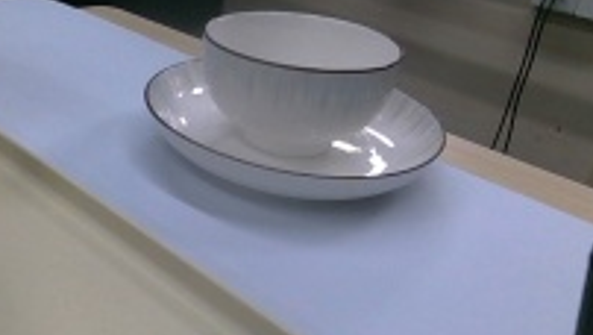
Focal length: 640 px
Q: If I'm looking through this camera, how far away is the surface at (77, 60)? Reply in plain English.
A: 19.9 inches, roughly.
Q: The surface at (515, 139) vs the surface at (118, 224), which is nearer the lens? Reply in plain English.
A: The surface at (118, 224), it seems.
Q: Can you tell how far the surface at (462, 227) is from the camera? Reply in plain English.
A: The camera is 14.1 inches from the surface at (462, 227).
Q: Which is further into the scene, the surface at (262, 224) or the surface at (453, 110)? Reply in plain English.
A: The surface at (453, 110) sits farther back.
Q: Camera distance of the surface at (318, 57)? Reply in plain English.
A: Estimated at 16.8 inches.
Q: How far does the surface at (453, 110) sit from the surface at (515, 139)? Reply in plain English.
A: Close to 6.0 inches.
